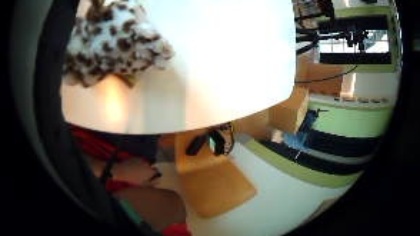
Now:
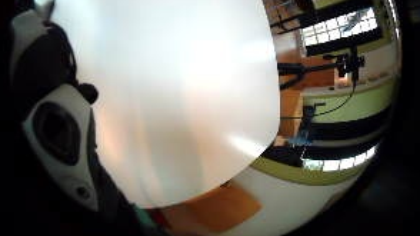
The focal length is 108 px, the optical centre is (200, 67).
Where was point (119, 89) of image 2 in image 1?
out of view
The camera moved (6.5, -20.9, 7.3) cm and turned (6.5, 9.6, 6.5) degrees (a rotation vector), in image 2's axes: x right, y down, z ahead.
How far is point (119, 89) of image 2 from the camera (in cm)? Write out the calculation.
Match in image 1: out of view, so can't triangulate
Depth by eye: about 13.3 cm
